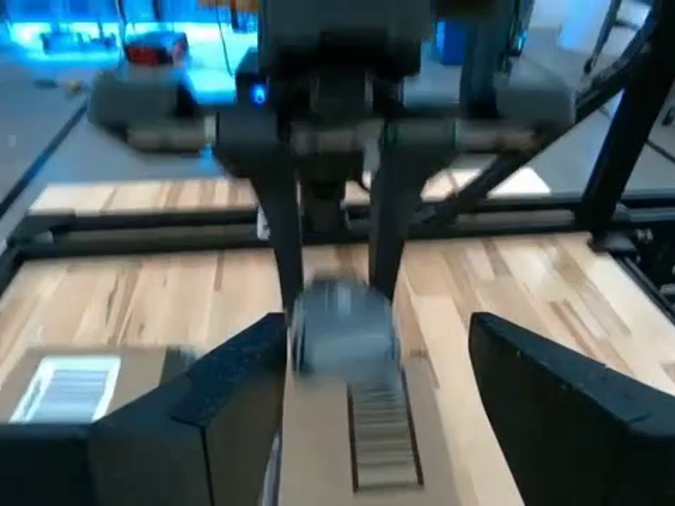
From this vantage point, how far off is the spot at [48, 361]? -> About 29.6 cm.
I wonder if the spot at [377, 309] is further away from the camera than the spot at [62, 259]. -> No
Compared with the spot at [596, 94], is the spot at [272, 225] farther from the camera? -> No
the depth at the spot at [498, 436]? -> I'd estimate 9.2 cm.
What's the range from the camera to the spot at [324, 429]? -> Maybe 26.5 cm.
